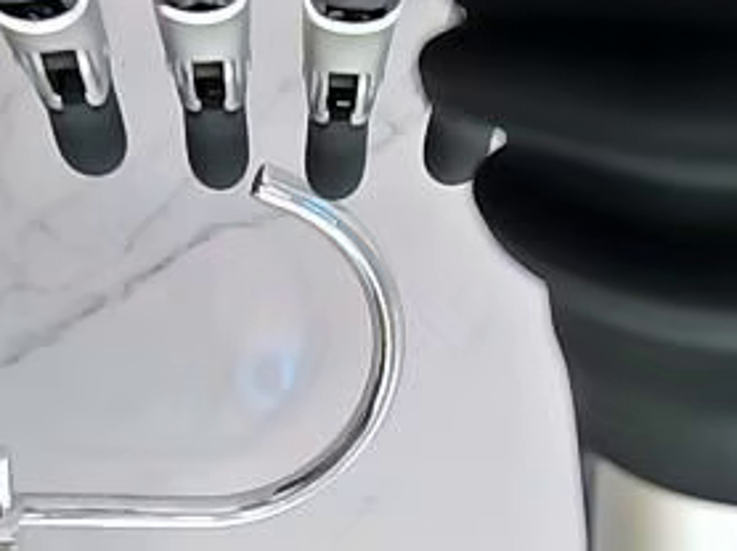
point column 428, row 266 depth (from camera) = 0.60 m
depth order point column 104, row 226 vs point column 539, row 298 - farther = point column 539, row 298
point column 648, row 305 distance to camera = 0.06 m
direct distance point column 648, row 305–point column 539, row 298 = 0.57 m
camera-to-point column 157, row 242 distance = 0.55 m
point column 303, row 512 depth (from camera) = 0.58 m
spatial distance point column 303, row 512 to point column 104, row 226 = 0.24 m
